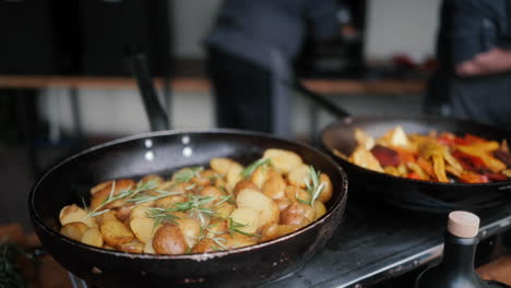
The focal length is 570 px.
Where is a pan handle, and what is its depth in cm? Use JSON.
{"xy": [149, 93], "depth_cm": 79.9}
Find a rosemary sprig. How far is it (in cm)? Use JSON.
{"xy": [121, 195], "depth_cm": 64.6}
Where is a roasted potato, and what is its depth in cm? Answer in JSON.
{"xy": [259, 205], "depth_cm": 61.6}
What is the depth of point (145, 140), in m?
0.78
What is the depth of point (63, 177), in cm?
67.8
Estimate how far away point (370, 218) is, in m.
0.71
